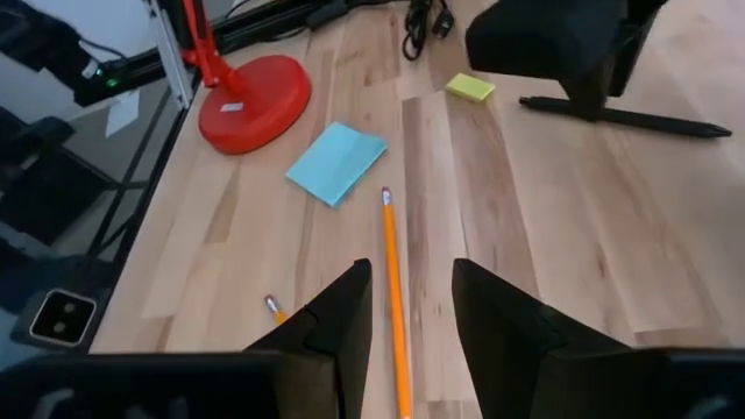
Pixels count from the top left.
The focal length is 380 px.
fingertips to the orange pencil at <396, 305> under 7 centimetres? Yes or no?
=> No.
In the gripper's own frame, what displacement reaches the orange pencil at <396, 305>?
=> Right by 0.1 centimetres, down by 10.2 centimetres and forward by 13.1 centimetres.
